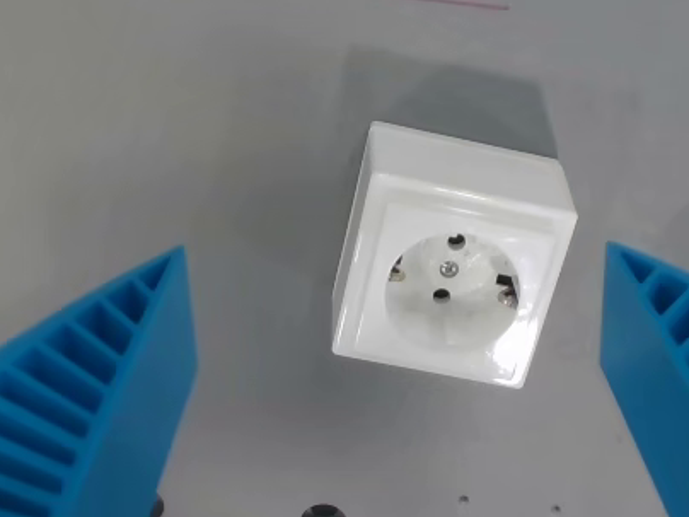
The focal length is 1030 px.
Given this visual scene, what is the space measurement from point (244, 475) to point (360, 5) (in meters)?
0.184

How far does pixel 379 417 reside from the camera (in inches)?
15.10

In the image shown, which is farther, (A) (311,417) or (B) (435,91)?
(A) (311,417)

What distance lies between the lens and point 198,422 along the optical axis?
1.266ft

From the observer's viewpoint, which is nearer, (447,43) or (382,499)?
(447,43)

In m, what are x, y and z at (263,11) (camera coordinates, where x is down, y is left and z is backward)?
(-0.076, 0.025, -0.320)

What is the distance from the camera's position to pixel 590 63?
32.3cm

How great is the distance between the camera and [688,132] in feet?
1.089

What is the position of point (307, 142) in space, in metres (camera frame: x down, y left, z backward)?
(-0.038, 0.012, -0.338)

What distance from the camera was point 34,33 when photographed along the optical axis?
12.82 inches

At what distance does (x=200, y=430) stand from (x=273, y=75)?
0.457 ft

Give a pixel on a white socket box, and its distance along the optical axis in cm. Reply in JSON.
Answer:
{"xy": [452, 258], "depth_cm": 31.8}

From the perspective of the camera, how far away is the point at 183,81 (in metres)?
0.331

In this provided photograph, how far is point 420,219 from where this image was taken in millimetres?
296

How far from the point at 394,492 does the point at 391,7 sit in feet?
0.610

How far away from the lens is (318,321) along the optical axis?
0.367 m

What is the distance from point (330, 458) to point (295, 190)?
4.33 inches

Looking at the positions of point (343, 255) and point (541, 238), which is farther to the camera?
point (343, 255)
